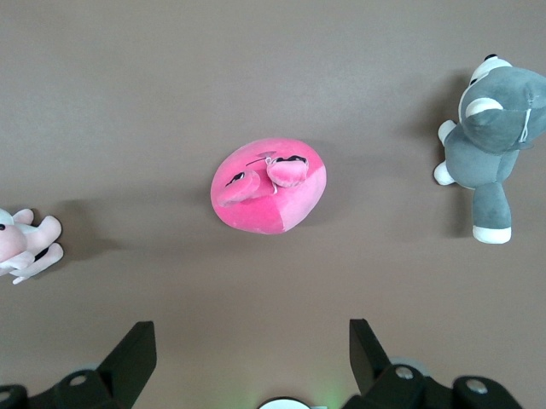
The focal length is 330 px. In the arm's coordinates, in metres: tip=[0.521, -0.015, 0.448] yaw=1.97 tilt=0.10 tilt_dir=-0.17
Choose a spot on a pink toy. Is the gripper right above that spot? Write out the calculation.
Pink toy: at (269, 187)
Spot straight below the gripper: (277, 204)
Error right in the picture ≈ -0.009 m
Error up in the picture ≈ 0.027 m
Picture right, in the arm's axes = (cos(yaw), sin(yaw)) = (cos(1.97), sin(1.97)) = (-0.389, 0.921)
Picture up, in the arm's axes = (-sin(yaw), cos(yaw)) = (-0.921, -0.389)
Move = error right * picture right + error up * picture up = -0.009 * (-0.389, 0.921) + 0.027 * (-0.921, -0.389) = (-0.021, -0.019) m
Goal = tip + move = (0.521, -0.015) + (-0.021, -0.019) = (0.500, -0.034) m
Distance to move = sqrt((-0.021)^2 + (-0.019)^2) = 0.028 m
Lined up (within 0.02 m)? 0.028 >= 0.02, so no
